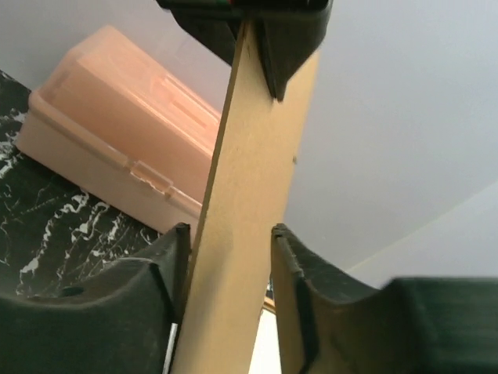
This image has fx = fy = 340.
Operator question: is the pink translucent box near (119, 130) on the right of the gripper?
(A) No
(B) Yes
A
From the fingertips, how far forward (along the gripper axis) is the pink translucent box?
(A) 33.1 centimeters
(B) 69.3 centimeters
A
